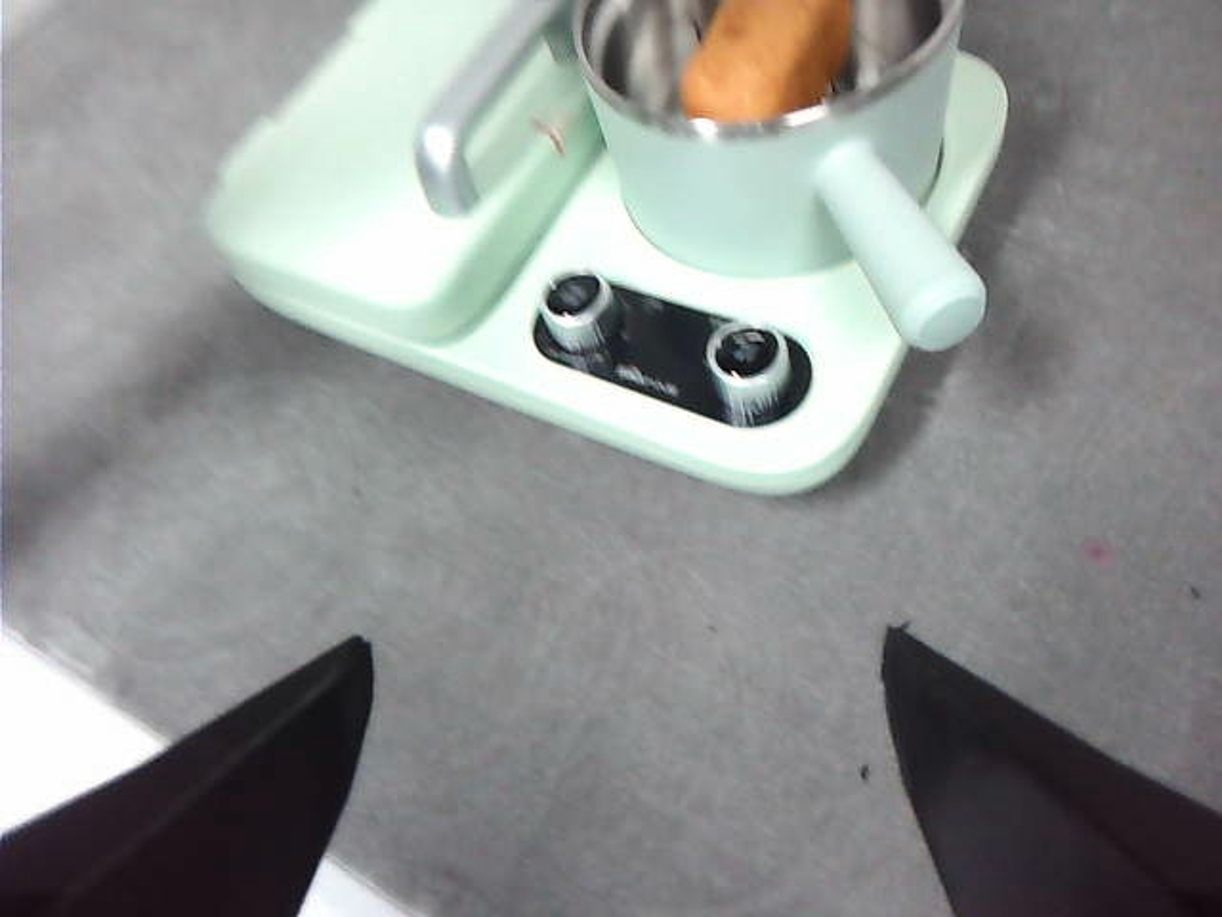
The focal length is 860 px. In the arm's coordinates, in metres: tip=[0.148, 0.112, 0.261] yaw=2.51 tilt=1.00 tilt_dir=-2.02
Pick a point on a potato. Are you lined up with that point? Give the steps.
Potato: pixel (768, 58)
Going straight down, the gripper lands at: (805, 904)
Offset right in the image: about 0.032 m (measured in the arm's xy plane; from this camera angle, the point appears left of the landing spot)
Offset up in the image: about 0.280 m
Image right, in the arm's axes = (cos(yaw), sin(yaw)) = (cos(2.51), sin(2.51)) = (-0.807, 0.590)
Image up, in the arm's axes = (-sin(yaw), cos(yaw)) = (-0.590, -0.807)
Move = offset right * image right + offset up * image up = 0.032 * (-0.807, 0.590) + 0.280 * (-0.590, -0.807) = (-0.191, -0.207) m
New position = tip + move = (0.148, 0.112) + (-0.191, -0.207) = (-0.043, -0.095) m
Distance to move = sqrt((-0.191)^2 + (-0.207)^2) = 0.282 m
Lined up (within 0.02 m)? 0.282 >= 0.02, so no
